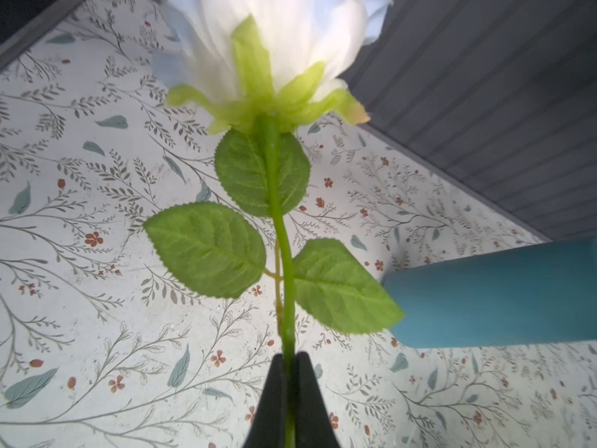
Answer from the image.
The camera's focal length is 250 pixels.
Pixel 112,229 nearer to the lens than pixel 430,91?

yes

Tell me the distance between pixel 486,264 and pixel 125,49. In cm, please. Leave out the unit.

48.9

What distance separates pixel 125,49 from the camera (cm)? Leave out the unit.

32.2

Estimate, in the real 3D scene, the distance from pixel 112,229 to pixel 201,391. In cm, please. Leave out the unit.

17.5

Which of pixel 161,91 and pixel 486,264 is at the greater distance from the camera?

pixel 161,91

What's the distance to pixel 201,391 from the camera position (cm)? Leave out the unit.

23.8

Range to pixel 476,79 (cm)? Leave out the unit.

41.4

